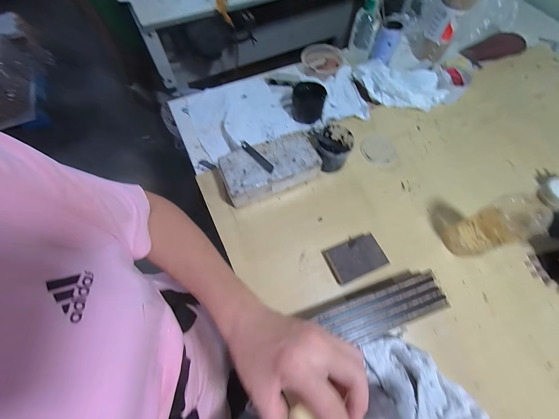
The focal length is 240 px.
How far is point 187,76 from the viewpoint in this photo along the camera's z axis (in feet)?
4.725

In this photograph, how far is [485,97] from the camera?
2.219 feet

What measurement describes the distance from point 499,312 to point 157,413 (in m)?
0.569

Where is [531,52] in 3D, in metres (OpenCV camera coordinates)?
(0.783, -0.488, 0.760)

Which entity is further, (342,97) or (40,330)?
(342,97)

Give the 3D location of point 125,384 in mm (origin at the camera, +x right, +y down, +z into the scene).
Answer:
(-132, 149, 209)

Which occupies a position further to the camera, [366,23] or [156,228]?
[366,23]

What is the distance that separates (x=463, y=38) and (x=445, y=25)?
7.60 inches

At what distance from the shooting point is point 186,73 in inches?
56.26

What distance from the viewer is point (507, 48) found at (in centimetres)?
77.0

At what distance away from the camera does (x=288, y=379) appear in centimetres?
19.5

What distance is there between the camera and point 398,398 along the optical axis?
351 mm

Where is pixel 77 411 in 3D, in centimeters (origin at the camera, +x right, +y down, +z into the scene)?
(-14.2, 14.2, 17.2)

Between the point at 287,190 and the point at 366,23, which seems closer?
the point at 287,190

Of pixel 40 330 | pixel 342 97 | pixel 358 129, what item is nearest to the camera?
pixel 40 330

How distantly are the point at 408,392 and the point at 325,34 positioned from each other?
2033 mm

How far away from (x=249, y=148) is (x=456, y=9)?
0.702 metres

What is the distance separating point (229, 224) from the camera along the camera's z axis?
522 mm

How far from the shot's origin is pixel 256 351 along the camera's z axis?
0.212 metres

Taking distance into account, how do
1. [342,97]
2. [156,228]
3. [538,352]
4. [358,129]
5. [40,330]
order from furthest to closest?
[342,97]
[358,129]
[538,352]
[156,228]
[40,330]

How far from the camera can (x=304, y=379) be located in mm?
189

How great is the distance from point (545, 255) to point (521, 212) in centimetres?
20.7

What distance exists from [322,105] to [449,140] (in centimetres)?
34.1
